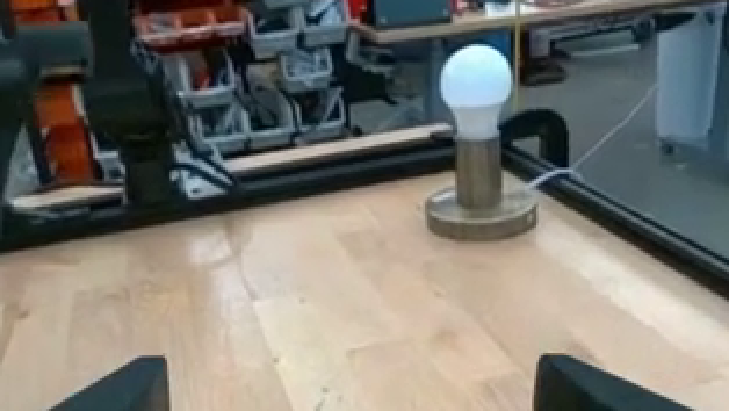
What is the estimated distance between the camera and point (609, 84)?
4569mm

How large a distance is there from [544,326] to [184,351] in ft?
0.814

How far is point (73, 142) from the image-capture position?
8.319 feet

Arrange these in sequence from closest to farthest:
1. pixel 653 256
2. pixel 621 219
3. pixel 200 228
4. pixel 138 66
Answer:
1. pixel 653 256
2. pixel 621 219
3. pixel 138 66
4. pixel 200 228

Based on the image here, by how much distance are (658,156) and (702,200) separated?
1.801 ft

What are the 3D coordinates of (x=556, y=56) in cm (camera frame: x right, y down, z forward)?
(122.3, -95.9, 512.8)

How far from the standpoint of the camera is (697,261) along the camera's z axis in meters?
0.558

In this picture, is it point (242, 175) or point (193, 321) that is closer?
point (193, 321)

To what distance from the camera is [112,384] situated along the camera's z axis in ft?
0.291

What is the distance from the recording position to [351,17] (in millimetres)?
2432

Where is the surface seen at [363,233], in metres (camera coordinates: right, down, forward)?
(-0.003, 0.026, 0.692)

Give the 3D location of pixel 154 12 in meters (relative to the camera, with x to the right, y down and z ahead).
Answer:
(-0.660, -0.601, 2.320)

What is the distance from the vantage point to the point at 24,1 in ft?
7.843

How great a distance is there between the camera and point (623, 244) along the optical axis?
2.050ft

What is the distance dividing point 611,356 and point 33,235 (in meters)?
0.544

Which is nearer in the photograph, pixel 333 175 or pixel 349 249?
pixel 349 249

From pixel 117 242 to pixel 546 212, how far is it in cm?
40.7

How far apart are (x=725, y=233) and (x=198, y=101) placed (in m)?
1.799

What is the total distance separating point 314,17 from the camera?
2.348 meters

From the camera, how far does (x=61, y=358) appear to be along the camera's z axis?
0.517 meters

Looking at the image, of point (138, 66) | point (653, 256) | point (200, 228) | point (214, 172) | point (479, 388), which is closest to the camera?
point (479, 388)

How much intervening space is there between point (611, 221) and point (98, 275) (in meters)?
0.445
